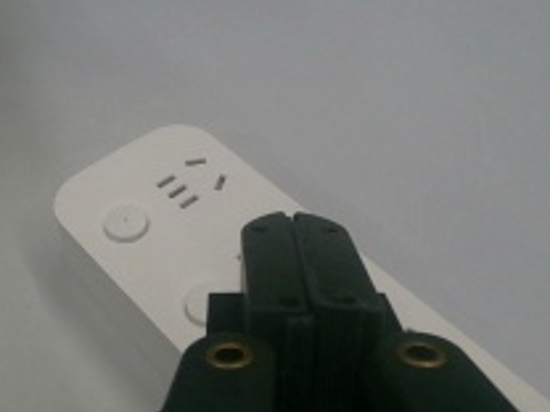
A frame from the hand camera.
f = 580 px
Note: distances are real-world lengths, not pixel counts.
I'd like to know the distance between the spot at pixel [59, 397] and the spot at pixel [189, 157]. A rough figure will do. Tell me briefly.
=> ~10 cm
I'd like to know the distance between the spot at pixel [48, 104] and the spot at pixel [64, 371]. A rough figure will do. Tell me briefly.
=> ~14 cm
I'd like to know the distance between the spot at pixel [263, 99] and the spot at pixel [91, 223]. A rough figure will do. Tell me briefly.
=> ~13 cm
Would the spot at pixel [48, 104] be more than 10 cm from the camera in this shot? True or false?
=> true
